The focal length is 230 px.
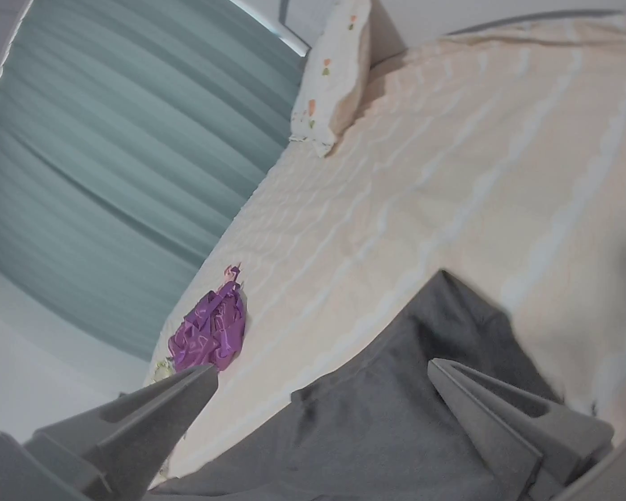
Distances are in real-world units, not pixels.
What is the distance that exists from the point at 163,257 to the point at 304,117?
1.614m

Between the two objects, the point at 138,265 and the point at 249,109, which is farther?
the point at 138,265

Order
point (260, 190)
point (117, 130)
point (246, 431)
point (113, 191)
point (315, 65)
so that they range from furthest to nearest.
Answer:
1. point (113, 191)
2. point (117, 130)
3. point (260, 190)
4. point (315, 65)
5. point (246, 431)

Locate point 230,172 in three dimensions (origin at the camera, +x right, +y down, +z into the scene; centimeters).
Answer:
(-55.3, -52.1, 146.5)

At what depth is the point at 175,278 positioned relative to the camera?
1.776m

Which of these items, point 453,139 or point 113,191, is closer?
point 453,139

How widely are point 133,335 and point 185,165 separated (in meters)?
1.926

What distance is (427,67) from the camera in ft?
1.164

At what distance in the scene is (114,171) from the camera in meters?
1.259

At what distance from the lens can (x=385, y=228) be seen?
0.797 feet

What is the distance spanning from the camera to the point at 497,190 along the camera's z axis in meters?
0.155

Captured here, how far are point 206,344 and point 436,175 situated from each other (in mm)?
457

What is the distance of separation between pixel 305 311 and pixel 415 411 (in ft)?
0.606

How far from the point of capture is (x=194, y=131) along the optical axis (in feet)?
4.195

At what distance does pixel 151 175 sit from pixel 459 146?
5.705ft

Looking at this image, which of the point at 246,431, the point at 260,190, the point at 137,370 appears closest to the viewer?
the point at 246,431

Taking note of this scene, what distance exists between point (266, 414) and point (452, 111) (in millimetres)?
444

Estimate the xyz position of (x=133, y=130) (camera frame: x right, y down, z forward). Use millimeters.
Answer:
(-1165, -778, 1167)

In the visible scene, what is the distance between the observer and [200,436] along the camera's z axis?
32.2 cm

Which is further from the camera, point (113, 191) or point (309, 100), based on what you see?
point (113, 191)

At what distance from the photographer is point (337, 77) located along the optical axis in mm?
457

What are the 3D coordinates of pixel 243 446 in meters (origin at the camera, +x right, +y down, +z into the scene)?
(-0.083, 0.231, 0.217)

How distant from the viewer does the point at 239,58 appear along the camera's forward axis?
43.69 inches
